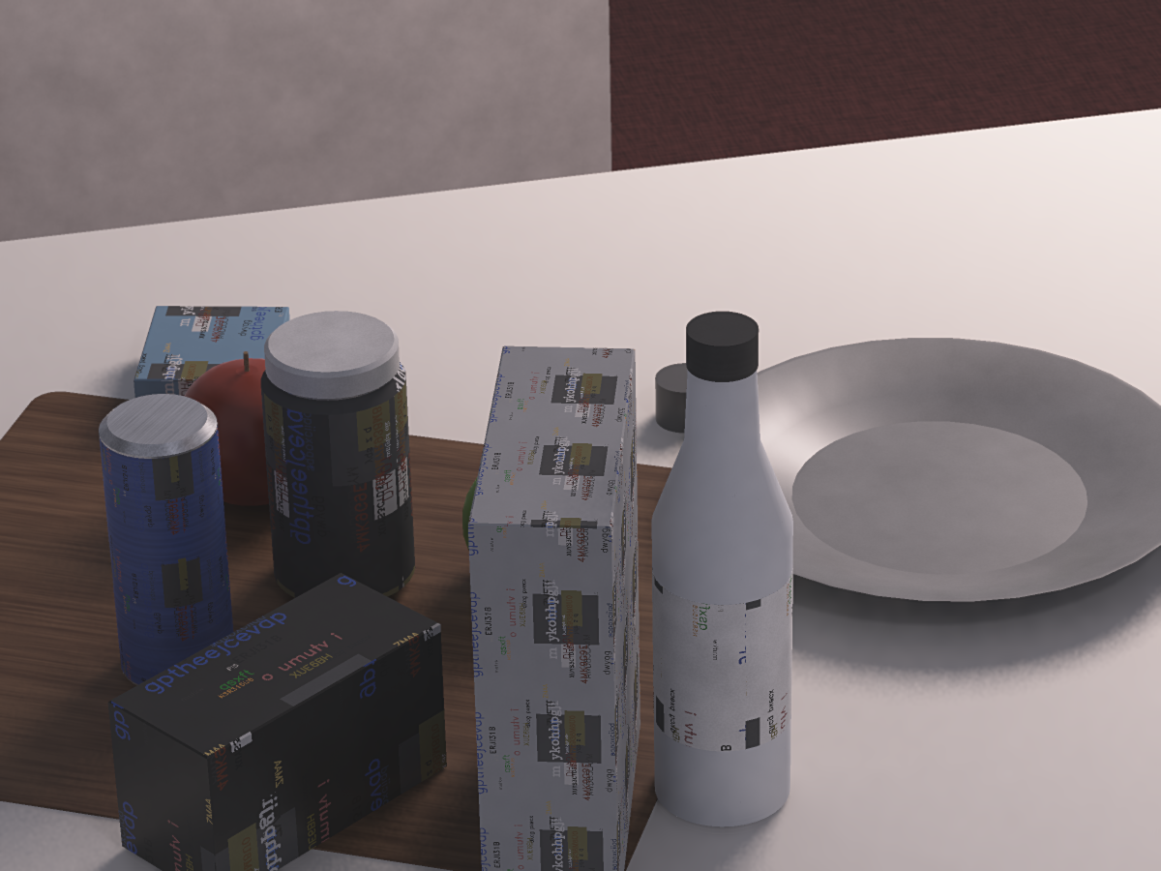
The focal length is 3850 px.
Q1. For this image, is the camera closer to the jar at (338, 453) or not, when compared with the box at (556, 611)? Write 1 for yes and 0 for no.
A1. 0

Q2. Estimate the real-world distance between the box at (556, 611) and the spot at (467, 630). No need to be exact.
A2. Around 0.3 metres

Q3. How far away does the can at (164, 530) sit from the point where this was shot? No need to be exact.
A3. Around 1.7 metres

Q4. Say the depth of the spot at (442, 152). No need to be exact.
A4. Around 3.5 metres

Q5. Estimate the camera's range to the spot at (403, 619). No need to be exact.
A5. Around 1.7 metres

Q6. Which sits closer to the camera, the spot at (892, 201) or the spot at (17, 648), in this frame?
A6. The spot at (17, 648)

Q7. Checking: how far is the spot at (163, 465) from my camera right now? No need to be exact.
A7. Around 1.7 metres

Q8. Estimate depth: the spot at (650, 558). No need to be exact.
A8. Around 1.9 metres

